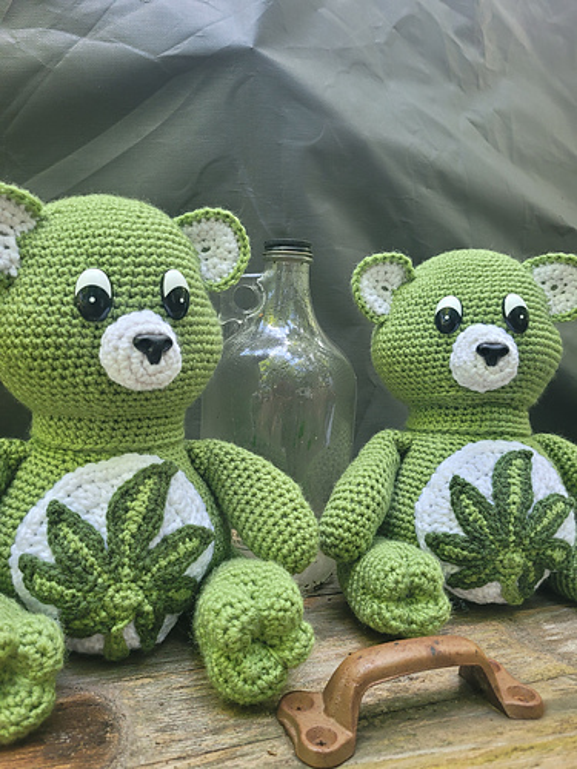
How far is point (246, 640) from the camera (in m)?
0.281
